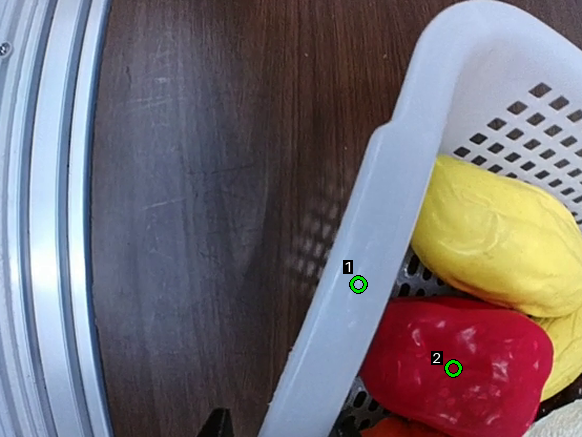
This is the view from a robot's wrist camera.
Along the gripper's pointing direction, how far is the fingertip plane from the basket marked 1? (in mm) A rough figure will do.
8
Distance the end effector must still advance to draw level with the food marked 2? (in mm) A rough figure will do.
30
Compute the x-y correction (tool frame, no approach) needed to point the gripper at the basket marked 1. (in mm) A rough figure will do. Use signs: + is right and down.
(+17, -44)
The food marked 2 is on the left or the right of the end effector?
right
